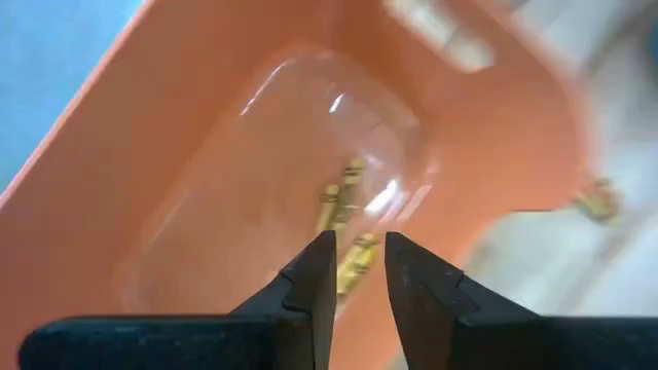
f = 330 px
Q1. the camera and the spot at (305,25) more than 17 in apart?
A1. No

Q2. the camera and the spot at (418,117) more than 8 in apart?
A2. Yes

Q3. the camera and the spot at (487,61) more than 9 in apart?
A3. No

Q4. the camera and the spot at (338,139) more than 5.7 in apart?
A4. Yes

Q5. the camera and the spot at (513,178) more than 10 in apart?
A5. No

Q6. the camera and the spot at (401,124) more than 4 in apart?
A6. Yes

